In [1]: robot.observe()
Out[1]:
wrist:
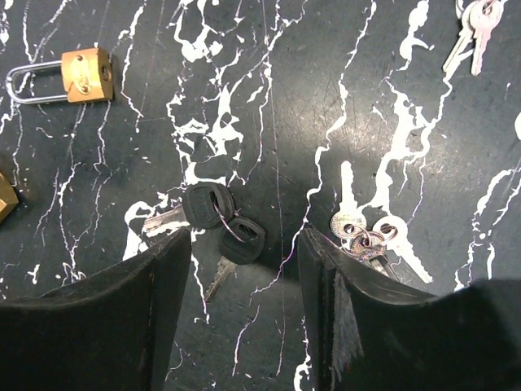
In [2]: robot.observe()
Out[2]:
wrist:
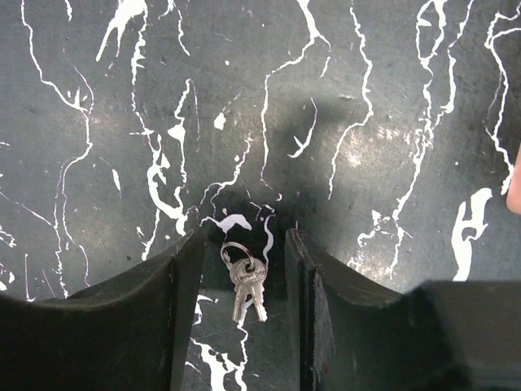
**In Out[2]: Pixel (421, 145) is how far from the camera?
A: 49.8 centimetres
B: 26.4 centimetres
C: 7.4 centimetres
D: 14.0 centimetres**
D: 14.0 centimetres

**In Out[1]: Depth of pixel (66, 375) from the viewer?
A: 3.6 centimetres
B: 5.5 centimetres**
B: 5.5 centimetres

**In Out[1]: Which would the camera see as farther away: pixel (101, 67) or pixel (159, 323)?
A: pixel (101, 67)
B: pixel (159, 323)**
A: pixel (101, 67)

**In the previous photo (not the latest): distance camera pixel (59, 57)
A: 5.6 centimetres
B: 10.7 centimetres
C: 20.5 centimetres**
C: 20.5 centimetres

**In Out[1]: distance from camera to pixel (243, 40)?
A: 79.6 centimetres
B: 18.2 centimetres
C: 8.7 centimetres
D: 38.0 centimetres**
B: 18.2 centimetres

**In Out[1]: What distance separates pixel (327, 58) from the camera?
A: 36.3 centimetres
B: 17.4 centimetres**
B: 17.4 centimetres

